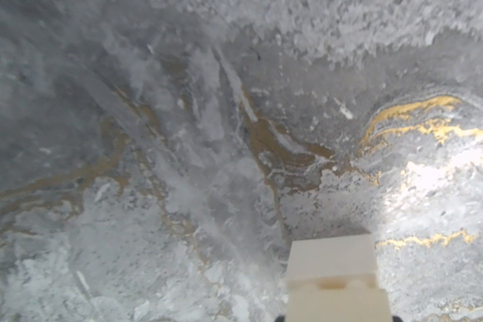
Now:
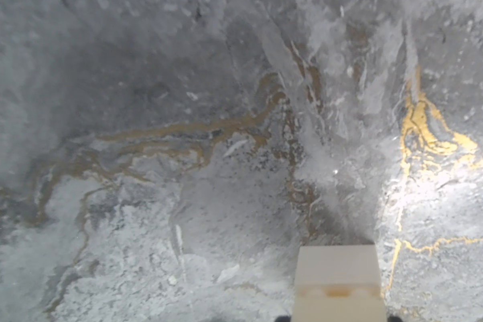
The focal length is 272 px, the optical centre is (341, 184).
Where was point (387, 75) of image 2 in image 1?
[217, 100]
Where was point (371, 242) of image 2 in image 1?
[267, 262]
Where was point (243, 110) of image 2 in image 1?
[96, 156]
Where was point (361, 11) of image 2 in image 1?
[168, 45]
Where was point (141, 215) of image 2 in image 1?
[41, 266]
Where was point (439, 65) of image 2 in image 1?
[264, 82]
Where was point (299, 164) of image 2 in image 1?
[167, 197]
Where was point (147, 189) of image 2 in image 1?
[37, 241]
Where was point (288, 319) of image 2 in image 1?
on the gripper
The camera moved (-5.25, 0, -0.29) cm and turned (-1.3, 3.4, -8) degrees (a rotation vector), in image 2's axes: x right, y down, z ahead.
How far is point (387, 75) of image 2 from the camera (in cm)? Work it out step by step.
Match in image 1: (217, 100)
Lens distortion: small, but non-square pixels can throw off triangulation
Depth ≈ 8.2 cm
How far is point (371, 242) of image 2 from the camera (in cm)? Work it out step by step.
Match in image 1: (267, 262)
Lens distortion: small, but non-square pixels can throw off triangulation
Depth ≈ 11.1 cm
